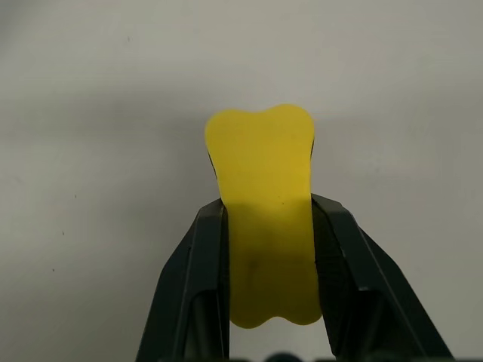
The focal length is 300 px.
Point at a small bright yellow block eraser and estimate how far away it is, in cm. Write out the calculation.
Location: (259, 150)
Opposite edges: (258, 112), (271, 317)
Span in pixels = √((271 − 258)² + (317 − 112)²) = 205 px
Real span ≈ 6.1 cm
Distance = focal length × real span / span in pixels = 300 × 6.1 / 205 = 8.9 cm
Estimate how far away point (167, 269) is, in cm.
6.6
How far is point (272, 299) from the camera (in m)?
0.09
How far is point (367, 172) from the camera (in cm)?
13.9
